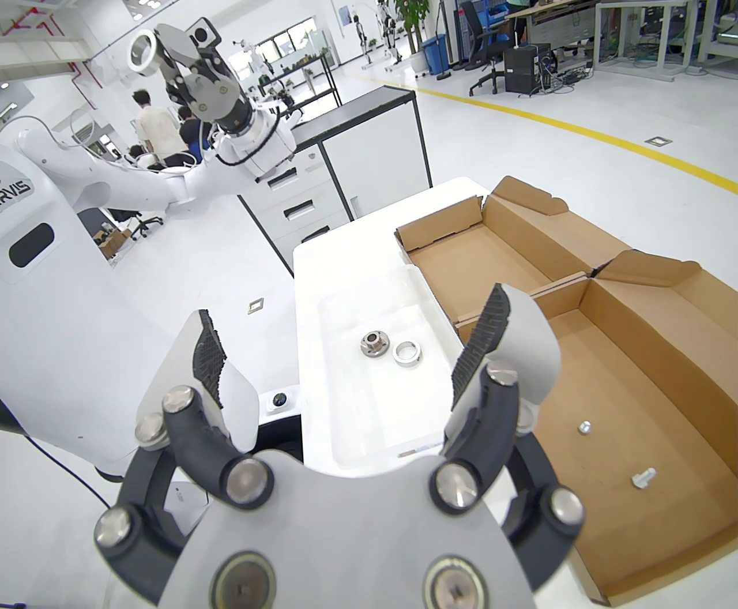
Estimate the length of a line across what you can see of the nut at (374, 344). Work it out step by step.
Actual size ≈ 5.5 cm
Edge pixels: (360, 344), (389, 344)
Apparent size = 389 − 360 = 29 px
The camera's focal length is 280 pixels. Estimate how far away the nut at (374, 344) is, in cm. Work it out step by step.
Depth = focal length × actual size / apparent size = 280 × 5.5 / 29 = 53.1 cm
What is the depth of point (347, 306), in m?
0.546
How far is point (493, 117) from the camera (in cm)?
279.7
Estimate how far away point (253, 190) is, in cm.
105.3
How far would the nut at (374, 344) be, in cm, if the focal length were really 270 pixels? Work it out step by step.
Depth = focal length × actual size / apparent size = 270 × 5.5 / 29 = 51.2 cm
